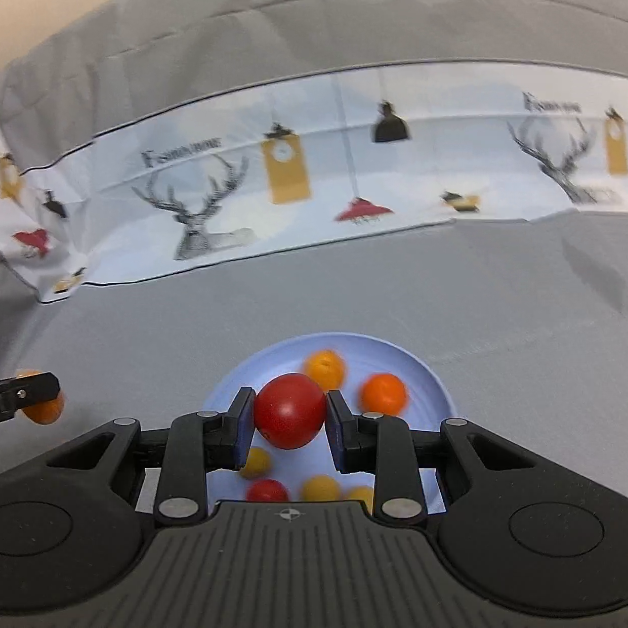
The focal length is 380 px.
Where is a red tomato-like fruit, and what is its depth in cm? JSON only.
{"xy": [290, 407], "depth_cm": 13.0}
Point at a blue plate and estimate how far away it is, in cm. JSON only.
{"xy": [366, 354], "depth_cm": 31.7}
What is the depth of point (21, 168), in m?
0.53
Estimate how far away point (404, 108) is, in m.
0.48
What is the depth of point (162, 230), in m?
0.58
